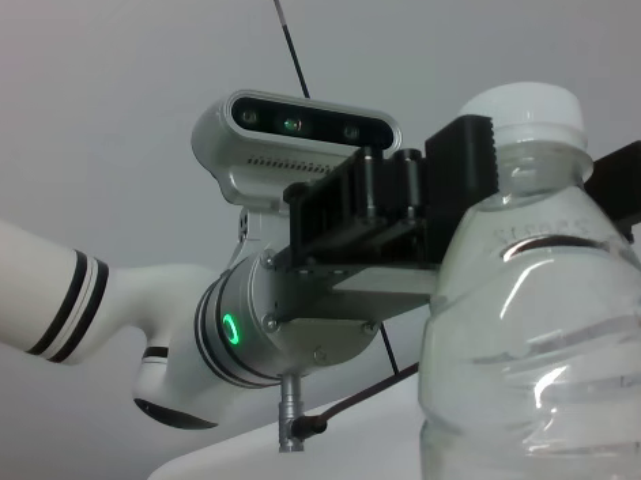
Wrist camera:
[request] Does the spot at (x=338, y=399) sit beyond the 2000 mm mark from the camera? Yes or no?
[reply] No
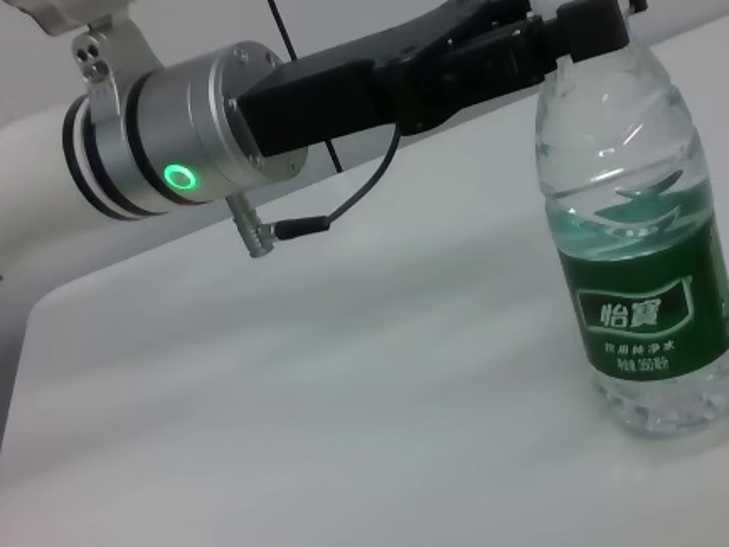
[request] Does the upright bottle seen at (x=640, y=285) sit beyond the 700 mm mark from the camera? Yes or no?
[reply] No
